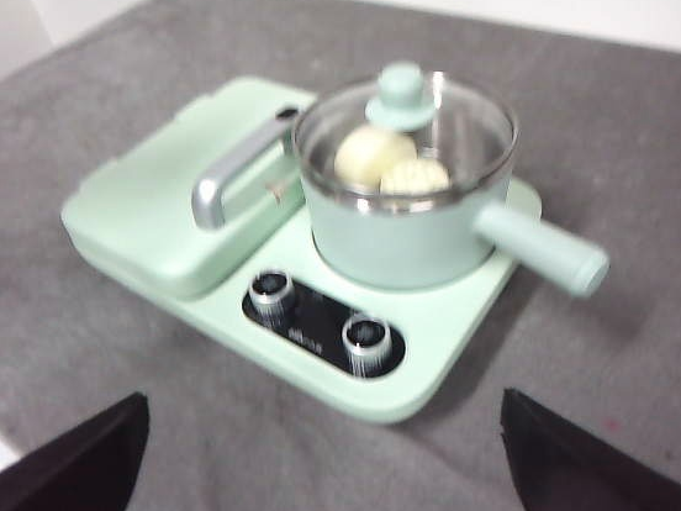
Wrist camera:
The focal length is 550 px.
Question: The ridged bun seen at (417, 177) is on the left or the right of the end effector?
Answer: Confirmed: right.

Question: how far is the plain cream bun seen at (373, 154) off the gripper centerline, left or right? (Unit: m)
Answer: 0.036m right or so.

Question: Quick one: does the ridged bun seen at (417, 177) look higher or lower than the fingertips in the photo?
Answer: The ridged bun seen at (417, 177) is higher in the photo.

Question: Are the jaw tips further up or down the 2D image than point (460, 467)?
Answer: The jaw tips are further up in the 2D image.

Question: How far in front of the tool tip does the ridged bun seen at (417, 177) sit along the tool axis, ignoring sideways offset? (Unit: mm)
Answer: 291mm.

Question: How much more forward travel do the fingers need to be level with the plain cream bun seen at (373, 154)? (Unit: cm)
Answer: The plain cream bun seen at (373, 154) is 31.3cm ahead.

